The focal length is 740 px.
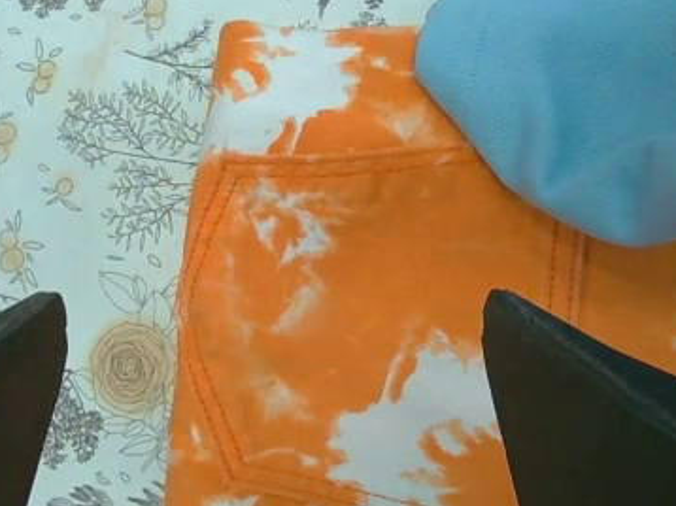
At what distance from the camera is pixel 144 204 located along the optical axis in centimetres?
32.5

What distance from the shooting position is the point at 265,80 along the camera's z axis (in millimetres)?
280

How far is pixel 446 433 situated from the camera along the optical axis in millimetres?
269

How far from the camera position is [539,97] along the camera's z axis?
0.252 meters

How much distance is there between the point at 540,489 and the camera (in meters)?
0.122

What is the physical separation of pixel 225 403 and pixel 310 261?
62 millimetres

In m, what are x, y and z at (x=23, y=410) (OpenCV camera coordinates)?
(-0.053, 0.027, 0.122)

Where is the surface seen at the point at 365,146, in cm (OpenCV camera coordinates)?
(1.0, -4.0, 27.9)

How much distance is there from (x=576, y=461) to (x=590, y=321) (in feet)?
0.550

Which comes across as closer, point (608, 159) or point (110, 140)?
point (608, 159)

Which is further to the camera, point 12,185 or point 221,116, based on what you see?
point 12,185

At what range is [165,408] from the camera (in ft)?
1.036

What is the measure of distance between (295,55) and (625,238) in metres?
0.134

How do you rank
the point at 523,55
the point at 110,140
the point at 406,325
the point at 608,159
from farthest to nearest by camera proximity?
the point at 110,140 > the point at 406,325 > the point at 523,55 > the point at 608,159

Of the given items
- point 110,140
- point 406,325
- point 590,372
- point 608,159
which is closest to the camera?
point 590,372

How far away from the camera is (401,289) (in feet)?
0.916

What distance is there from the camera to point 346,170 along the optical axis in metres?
0.280

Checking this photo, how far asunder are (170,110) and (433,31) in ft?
0.412

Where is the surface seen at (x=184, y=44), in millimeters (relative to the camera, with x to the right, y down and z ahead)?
(-70, -95, 328)

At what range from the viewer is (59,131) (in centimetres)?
33.5

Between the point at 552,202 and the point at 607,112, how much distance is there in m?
0.036

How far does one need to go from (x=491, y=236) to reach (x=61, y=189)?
0.634ft

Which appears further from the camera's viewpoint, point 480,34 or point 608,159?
point 480,34
